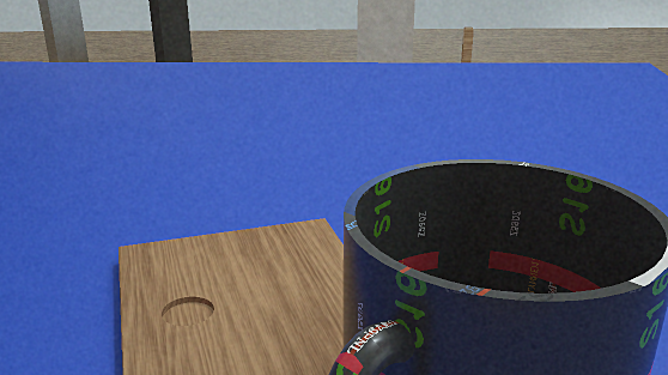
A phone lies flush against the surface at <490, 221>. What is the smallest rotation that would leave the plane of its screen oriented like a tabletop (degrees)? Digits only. 90
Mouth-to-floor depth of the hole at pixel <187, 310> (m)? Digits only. 0.003
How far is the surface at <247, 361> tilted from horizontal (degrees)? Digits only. 0
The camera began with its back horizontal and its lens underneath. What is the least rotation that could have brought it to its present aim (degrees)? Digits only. 67
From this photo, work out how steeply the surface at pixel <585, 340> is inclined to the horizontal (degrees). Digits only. 90
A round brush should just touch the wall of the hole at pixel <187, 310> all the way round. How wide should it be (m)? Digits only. 0.023
